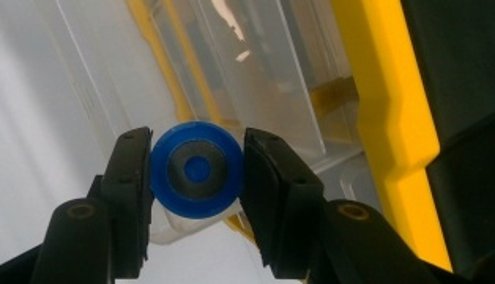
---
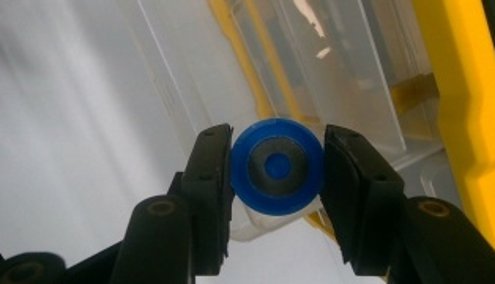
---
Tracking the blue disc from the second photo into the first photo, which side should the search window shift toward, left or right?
left

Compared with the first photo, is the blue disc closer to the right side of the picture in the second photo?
yes

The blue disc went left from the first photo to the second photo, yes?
no

